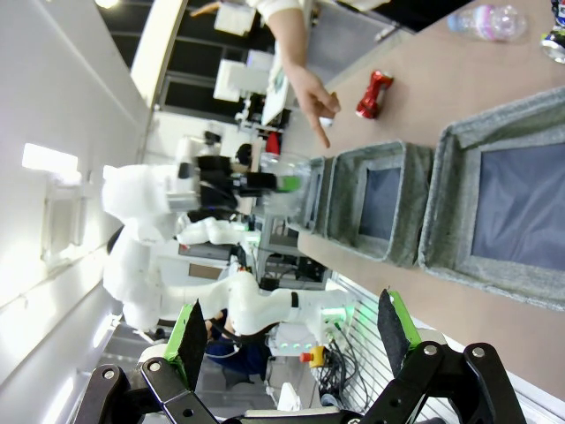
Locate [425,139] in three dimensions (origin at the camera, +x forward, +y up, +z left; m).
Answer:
(0.572, 0.161, -0.280)

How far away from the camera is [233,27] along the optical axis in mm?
4300

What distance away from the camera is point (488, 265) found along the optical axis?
383mm

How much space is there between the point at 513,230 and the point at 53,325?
11.477ft

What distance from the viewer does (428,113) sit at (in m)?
0.566

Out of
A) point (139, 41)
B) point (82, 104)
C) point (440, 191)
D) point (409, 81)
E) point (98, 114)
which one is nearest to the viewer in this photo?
point (440, 191)

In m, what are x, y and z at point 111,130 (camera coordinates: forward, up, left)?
(4.102, 1.321, 2.440)

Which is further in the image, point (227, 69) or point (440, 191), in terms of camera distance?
point (227, 69)

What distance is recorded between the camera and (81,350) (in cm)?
329.9

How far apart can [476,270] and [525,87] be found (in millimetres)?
279

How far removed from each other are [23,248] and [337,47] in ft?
12.021

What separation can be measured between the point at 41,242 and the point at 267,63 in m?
2.884

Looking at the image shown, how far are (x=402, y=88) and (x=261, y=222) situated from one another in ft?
6.834

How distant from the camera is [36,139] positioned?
2056mm

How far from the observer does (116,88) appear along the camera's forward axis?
388.8 cm

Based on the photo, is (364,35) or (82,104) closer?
(364,35)

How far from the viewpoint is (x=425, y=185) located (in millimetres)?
526

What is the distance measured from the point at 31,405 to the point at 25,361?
0.414m

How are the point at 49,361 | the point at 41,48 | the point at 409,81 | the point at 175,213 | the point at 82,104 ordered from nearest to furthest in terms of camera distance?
the point at 175,213 < the point at 409,81 < the point at 41,48 < the point at 49,361 < the point at 82,104

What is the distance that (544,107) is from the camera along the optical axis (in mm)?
255

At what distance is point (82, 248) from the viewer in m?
3.399

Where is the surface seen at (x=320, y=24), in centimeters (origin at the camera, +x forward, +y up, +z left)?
(397.5, 280.1, -55.7)

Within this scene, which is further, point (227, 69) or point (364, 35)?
point (227, 69)
